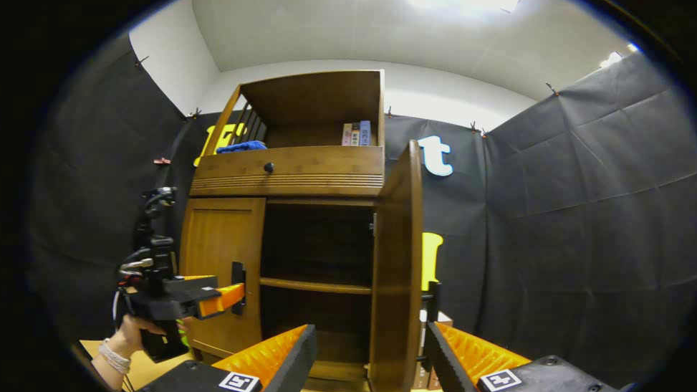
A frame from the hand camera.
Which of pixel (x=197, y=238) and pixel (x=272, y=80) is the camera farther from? Pixel (x=272, y=80)
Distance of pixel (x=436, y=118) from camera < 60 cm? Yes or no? No
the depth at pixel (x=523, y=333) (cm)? 57.7 cm
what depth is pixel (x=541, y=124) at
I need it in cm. 75.3 cm
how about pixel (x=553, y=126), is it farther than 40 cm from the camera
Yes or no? Yes
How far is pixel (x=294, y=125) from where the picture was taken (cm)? 112.3 cm
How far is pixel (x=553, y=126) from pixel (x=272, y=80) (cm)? 123.7 cm
